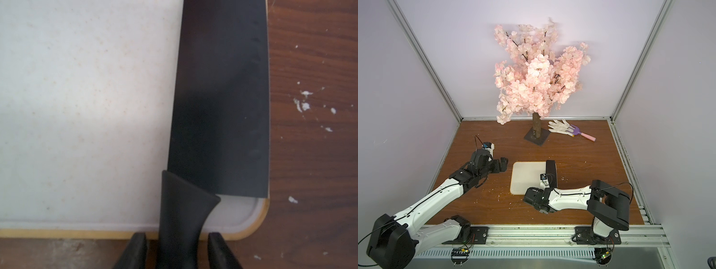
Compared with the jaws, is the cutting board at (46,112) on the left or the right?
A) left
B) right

A) left

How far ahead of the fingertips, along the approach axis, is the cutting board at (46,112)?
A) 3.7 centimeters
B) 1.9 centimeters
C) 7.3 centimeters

A) 3.7 centimeters

